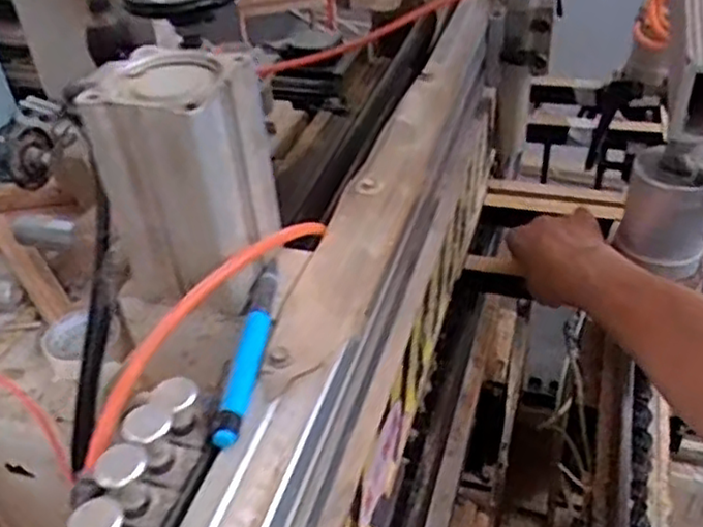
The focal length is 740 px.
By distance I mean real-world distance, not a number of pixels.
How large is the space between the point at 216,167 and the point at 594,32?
0.904 meters

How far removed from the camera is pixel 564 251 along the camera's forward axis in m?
0.638

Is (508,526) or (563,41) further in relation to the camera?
(508,526)

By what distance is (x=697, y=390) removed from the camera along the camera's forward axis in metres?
0.432

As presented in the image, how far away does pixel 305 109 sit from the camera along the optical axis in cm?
108.1

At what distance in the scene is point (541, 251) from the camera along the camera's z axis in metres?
0.658

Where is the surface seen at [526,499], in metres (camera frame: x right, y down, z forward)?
(0.388, 0.524, 1.631)

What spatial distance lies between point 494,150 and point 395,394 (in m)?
0.446

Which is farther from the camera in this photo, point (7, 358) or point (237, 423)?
point (7, 358)

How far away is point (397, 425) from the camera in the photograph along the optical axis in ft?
1.849

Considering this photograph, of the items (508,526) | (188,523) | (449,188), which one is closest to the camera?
(188,523)

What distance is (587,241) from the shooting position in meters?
0.644

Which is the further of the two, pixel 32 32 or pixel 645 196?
pixel 32 32

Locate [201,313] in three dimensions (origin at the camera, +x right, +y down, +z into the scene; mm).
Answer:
(-84, 28, 410)

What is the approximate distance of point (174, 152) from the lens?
1.111 ft

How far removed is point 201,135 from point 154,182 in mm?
43

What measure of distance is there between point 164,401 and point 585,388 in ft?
2.228

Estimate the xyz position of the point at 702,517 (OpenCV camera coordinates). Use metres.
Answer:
(0.692, 0.500, 1.450)

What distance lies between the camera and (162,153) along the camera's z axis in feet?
1.125

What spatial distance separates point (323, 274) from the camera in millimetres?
421

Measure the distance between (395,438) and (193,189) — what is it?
0.954ft

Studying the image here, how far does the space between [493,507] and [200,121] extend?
977 millimetres

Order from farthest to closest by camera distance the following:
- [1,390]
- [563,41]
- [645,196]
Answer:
[563,41] > [1,390] > [645,196]
